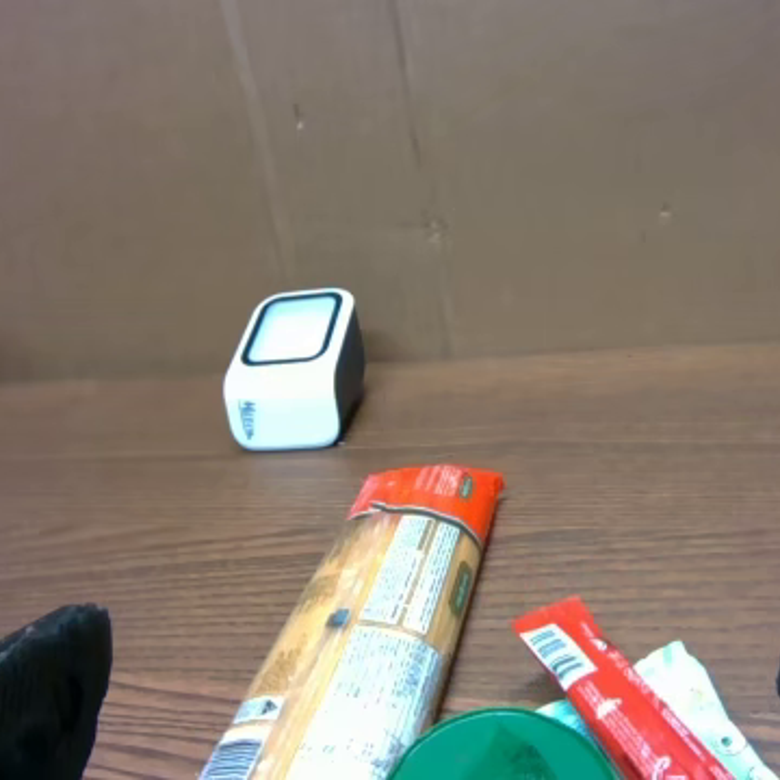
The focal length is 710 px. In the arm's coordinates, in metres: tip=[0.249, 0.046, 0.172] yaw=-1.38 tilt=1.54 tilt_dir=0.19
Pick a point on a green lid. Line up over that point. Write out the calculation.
Green lid: pixel (501, 744)
Where the gripper would land: below the picture
Gap right in the picture ≈ 0.000 m
Gap up in the picture ≈ 0.060 m
Picture right, in the arm's axes = (cos(yaw), sin(yaw)) = (cos(-1.38), sin(-1.38)) = (0.190, -0.982)
Picture up, in the arm's axes = (-sin(yaw), cos(yaw)) = (0.982, 0.190)
Move = gap right * picture right + gap up * picture up = 0.000 * (0.190, -0.982) + 0.060 * (0.982, 0.190) = (0.059, 0.011) m
Target = tip + move = (0.249, 0.046) + (0.059, 0.011) = (0.308, 0.057) m
Length of the move = sqrt(0.059^2 + 0.011^2) = 0.060 m
Lined up before the move (within 0.02 m)? 0.060 >= 0.02, so no
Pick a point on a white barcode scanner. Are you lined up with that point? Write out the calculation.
White barcode scanner: pixel (293, 380)
Where the gripper would land: below the picture
Gap right in the picture ≈ -0.136 m
Gap up in the picture ≈ 0.396 m
Picture right, in the arm's axes = (cos(yaw), sin(yaw)) = (cos(-1.38), sin(-1.38)) = (0.190, -0.982)
Picture up, in the arm's axes = (-sin(yaw), cos(yaw)) = (0.982, 0.190)
Move = gap right * picture right + gap up * picture up = -0.136 * (0.190, -0.982) + 0.396 * (0.982, 0.190) = (0.363, 0.209) m
Target = tip + move = (0.249, 0.046) + (0.363, 0.209) = (0.612, 0.255) m
Length of the move = sqrt(0.363^2 + 0.209^2) = 0.419 m
Lined up (within 0.02 m)? 0.419 >= 0.02, so no
